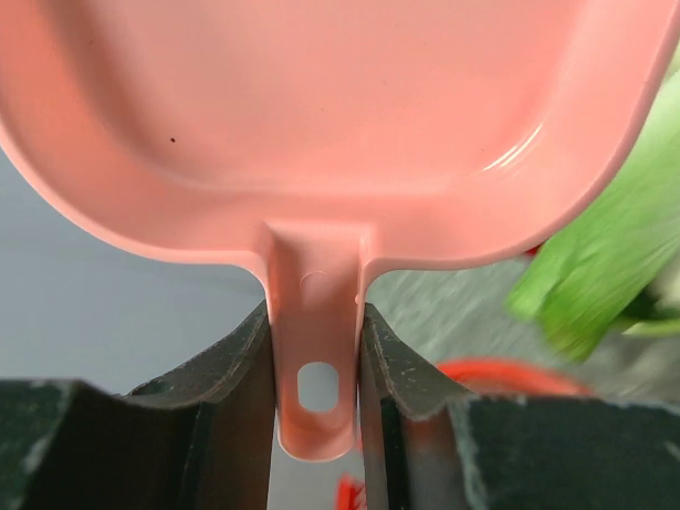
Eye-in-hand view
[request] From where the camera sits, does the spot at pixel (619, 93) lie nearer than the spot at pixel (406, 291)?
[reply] Yes
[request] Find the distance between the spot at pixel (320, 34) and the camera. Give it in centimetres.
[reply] 11.7 cm
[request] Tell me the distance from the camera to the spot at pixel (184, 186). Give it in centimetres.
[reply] 13.0 cm
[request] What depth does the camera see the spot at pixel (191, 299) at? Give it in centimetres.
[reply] 60.9 cm
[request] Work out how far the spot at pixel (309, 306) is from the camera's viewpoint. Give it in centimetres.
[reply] 12.2 cm
